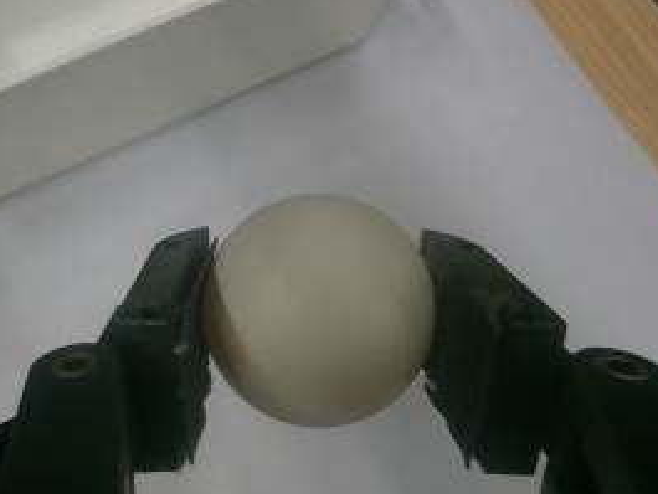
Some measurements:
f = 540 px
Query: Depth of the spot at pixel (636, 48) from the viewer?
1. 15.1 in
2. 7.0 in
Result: 1
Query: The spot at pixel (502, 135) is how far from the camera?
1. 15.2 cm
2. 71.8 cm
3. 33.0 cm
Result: 3
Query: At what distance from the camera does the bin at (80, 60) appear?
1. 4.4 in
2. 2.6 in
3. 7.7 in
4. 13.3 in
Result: 3
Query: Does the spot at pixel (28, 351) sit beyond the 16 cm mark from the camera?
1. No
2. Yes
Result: 2
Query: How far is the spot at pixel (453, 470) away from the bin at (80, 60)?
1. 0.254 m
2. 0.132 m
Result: 1
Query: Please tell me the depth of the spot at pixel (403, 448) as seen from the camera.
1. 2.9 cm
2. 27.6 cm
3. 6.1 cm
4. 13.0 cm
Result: 2
